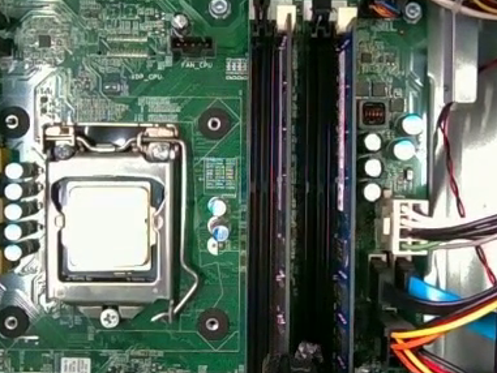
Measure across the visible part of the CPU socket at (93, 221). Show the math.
Physical size ≈ 4.6 cm
Endpoints: (47, 221), (175, 221)
Apparent size = 175 - 47 = 128 px
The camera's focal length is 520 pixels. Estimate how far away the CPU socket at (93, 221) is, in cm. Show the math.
Depth = focal length · physical size / apparent size = 520 · 4.6 / 128 = 18.7 cm
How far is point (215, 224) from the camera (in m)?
0.192
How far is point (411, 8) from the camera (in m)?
0.194
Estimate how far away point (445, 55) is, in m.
0.205
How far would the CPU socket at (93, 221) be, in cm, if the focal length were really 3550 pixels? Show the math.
Depth = focal length · physical size / apparent size = 3550 · 4.6 / 128 = 127.6 cm
